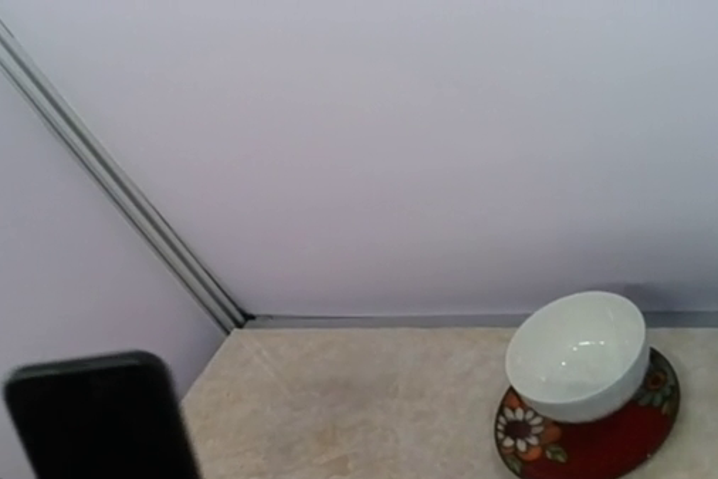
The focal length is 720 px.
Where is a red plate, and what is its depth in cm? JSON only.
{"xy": [556, 455], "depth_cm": 57.3}
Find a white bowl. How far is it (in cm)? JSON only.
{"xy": [576, 358], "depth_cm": 59.4}
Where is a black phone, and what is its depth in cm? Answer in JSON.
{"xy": [97, 420], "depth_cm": 27.5}
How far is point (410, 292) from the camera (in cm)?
82.7
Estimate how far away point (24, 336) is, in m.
0.882
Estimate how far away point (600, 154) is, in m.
0.550
